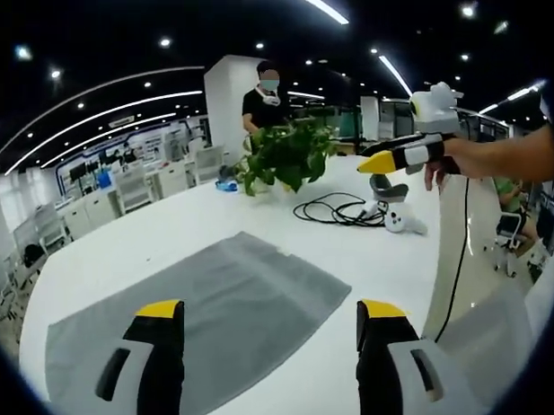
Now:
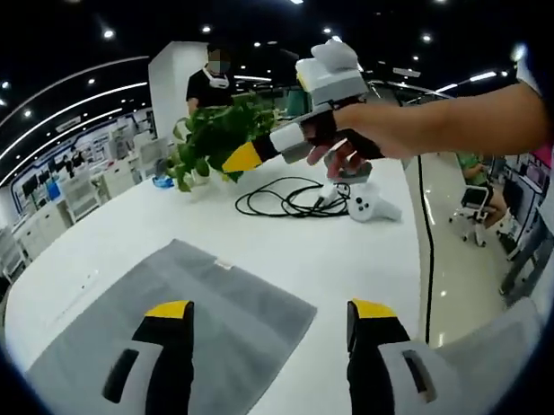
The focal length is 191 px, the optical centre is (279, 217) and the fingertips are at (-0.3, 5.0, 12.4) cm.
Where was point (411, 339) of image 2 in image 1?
[420, 338]
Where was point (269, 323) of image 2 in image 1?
[315, 293]
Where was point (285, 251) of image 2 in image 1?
[332, 248]
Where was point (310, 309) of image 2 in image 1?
[346, 287]
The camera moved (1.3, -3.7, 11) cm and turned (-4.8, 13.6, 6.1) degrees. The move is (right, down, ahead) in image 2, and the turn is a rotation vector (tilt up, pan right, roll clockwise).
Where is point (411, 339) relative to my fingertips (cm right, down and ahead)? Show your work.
Match in image 1: (420, 338)
Lens distortion: too large to triangulate
Depth by eye ~ 17.2 cm
Right of the camera ~ 18.0 cm
Down from the camera ~ 16.5 cm
From the fingertips = (right, down, depth) - fingertips = (18.0, 16.5, 17.2) - (-0.3, 5.0, 12.4) = (18.3, 11.5, 4.8) cm
Between the fingers? no
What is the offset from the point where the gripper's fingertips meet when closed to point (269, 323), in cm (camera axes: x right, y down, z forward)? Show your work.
Match in image 1: (315, 293)
Lens distortion: too large to triangulate
Depth by eye ~ 23.0 cm
Right of the camera ~ -1.3 cm
Down from the camera ~ 14.4 cm
From the fingertips = (right, down, depth) - fingertips = (-1.3, 14.4, 23.0) - (-0.3, 5.0, 12.4) = (-1.0, 9.4, 10.6) cm
Between the fingers? no
